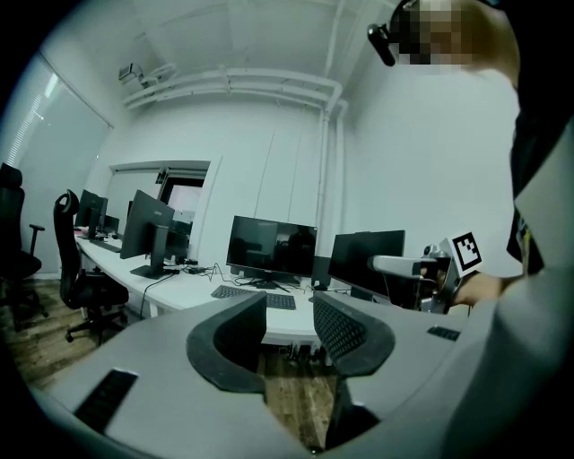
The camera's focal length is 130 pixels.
Query: Range to the keyboard located at <280, 301>?
Result: 64.7 cm
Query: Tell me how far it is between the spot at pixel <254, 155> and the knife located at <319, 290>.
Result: not in this picture
Query: I need to know: is the spot at pixel <221, 220> over 200 cm from the camera?
Result: no
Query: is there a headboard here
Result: no
